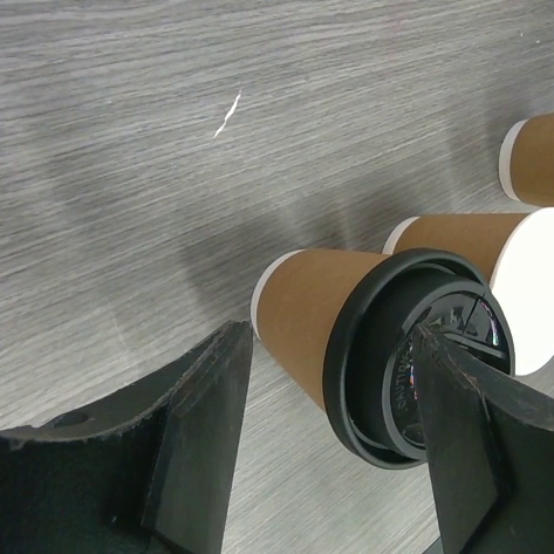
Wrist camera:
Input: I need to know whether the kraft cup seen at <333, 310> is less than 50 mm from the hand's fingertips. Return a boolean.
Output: true
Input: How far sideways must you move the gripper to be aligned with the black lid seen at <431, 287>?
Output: right: 3.6 cm
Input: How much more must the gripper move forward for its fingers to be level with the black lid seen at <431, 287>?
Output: 1.9 cm
